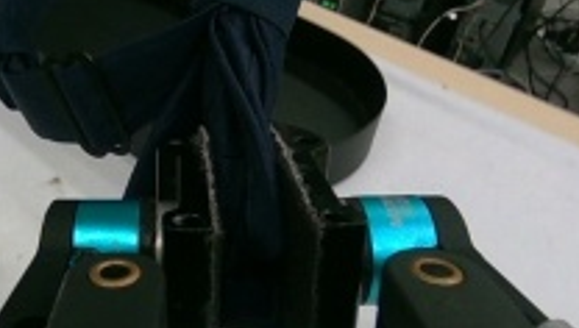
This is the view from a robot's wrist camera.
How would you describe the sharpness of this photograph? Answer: Somewhat blurry and low-resolution
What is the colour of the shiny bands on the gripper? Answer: The shiny bands on the gripper are bright turquoise blue.
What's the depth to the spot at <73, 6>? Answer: Depth: 43.6 cm.
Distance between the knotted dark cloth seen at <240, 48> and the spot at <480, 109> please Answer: I get 34.1 cm.
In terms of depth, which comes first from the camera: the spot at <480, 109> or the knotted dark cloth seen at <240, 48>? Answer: Pretty sure it's the knotted dark cloth seen at <240, 48>.
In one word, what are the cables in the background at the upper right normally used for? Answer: Connecting
